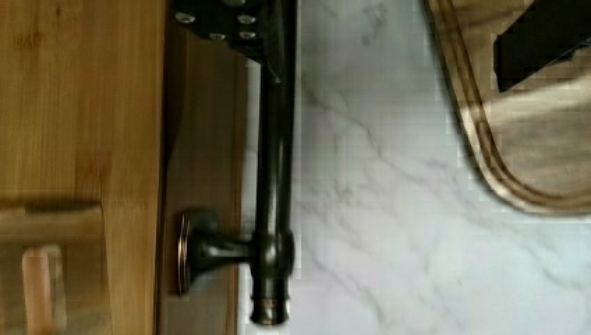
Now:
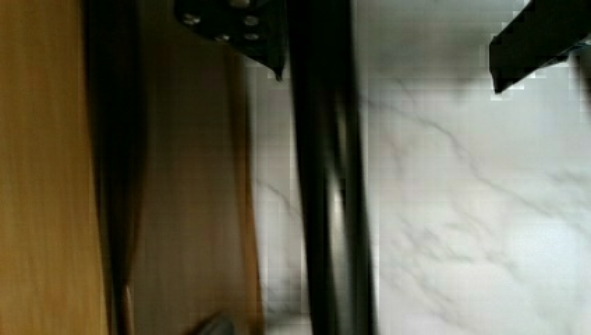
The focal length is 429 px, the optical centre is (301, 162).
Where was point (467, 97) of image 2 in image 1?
[381, 107]
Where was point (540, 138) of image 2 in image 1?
[421, 138]
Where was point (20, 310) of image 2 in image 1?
[123, 166]
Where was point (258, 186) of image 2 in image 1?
[247, 149]
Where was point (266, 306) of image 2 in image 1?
[243, 225]
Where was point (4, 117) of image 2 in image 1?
[129, 83]
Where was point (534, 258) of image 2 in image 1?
[410, 212]
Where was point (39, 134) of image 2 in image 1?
[143, 91]
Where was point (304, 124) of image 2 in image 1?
[265, 106]
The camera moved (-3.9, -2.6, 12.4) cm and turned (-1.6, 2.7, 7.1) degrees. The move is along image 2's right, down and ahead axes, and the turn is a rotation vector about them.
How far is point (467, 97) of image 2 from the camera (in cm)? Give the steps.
Same point in image 1: (381, 107)
Lens distortion: small
With the camera's turn undone = (381, 107) rotated by (1.6, -2.7, -7.1) degrees = (352, 87)
Shift in x = 352 − 467 = -115 px
Pixels from centre = 352 − 301 = 51 px
Depth = (focal length × move right − pixels from centre × move ahead) / shift = (429 × (-3.9) − 51 × 12.4) / (-115) = (-1673.1 − 632.4) / (-115) = -2305.5 / (-115) = 20.0 cm
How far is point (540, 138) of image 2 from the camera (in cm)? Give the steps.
Same point in image 1: (421, 138)
Lens distortion: small
With the camera's turn undone = (421, 138) rotated by (1.6, -2.7, -7.1) degrees = (395, 113)
Shift in x = 395 − 540 = -145 px
Pixels from centre = 395 − 301 = 94 px
Depth = (focal length × move right − pixels from centre × move ahead) / shift = (429 × (-3.9) − 94 × 12.4) / (-145) = (-1673.1 − 1165.6) / (-145) = -2838.7 / (-145) = 19.6 cm
